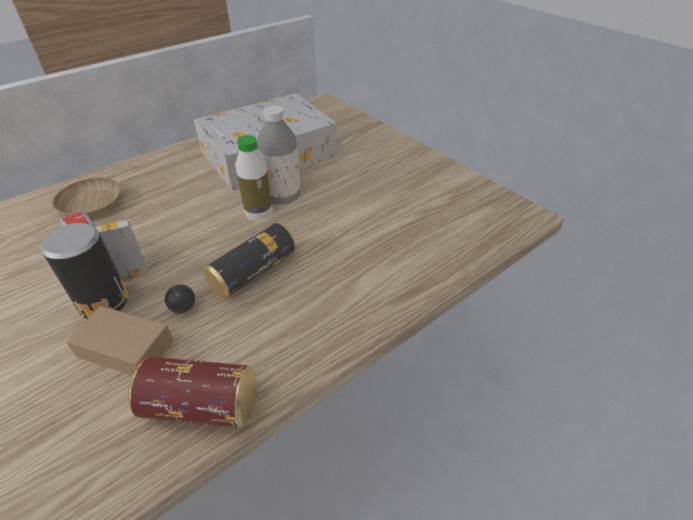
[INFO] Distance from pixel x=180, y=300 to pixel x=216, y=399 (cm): 18.3cm
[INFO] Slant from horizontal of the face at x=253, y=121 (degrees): 0 degrees
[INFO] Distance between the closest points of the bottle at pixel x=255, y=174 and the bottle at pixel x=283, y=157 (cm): 0.9cm
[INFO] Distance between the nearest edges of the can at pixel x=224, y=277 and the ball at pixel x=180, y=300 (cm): 2.6cm
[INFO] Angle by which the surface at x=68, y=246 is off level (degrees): 1 degree
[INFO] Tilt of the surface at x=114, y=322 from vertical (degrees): 90 degrees
